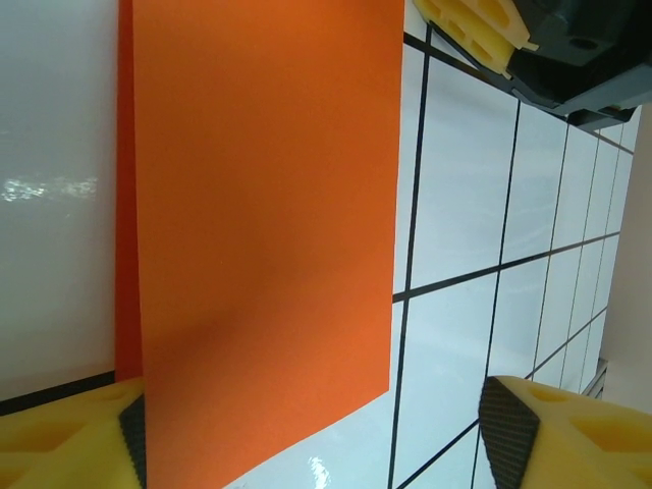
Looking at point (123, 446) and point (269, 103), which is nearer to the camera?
point (123, 446)

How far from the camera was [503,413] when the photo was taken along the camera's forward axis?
0.082m

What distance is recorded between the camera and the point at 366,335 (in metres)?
0.151

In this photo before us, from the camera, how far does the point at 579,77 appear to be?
0.379ft

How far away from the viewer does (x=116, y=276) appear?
0.089 meters

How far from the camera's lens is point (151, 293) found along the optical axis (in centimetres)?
8.8

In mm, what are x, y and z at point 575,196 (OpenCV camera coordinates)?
(214, -43, 341)

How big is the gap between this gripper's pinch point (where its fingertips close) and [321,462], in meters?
0.072

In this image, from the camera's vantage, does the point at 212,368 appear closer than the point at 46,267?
No

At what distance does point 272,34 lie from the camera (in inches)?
4.16

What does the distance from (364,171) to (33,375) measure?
0.106 metres

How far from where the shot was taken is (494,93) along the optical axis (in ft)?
0.672

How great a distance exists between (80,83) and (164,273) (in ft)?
0.137

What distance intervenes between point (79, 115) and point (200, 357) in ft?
0.195

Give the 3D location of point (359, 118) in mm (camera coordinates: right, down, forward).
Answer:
(12, -43, 134)

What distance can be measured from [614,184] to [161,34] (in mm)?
514

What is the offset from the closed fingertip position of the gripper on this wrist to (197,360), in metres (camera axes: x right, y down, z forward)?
(-0.032, -0.007, 0.004)

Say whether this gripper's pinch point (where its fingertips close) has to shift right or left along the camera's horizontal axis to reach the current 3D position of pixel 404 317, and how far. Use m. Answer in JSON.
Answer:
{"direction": "right", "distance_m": 0.034}

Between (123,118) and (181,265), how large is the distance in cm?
3.4

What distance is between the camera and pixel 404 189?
0.161 m

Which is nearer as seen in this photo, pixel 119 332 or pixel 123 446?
pixel 123 446

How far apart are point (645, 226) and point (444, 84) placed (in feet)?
1.800

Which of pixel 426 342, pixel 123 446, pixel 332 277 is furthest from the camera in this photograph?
pixel 426 342

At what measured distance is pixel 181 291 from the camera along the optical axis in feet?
0.309

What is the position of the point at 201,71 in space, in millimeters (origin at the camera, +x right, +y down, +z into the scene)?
(-29, -41, 94)

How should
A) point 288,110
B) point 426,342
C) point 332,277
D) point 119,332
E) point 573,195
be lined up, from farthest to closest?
point 573,195 → point 426,342 → point 332,277 → point 288,110 → point 119,332

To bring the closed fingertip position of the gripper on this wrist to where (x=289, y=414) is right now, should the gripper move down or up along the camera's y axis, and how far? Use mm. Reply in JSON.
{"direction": "down", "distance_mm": 18}
